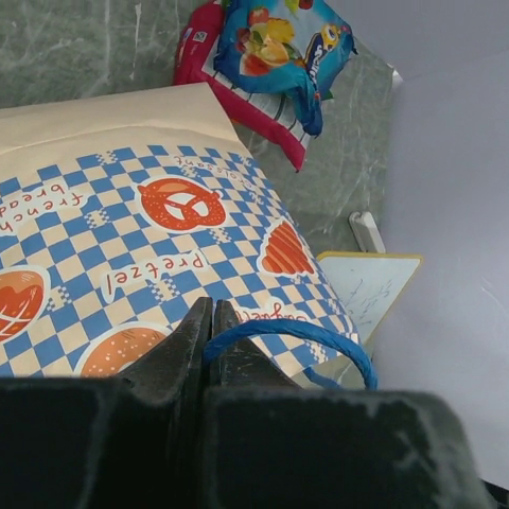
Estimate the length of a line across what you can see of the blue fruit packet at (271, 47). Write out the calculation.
Actual size ≈ 15.7 cm
Endpoints: (223, 26), (336, 76)
Size in the image = √((336 - 223)² + (76 - 26)²) = 124 px
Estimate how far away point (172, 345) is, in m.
0.099
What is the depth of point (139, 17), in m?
0.508
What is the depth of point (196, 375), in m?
0.082
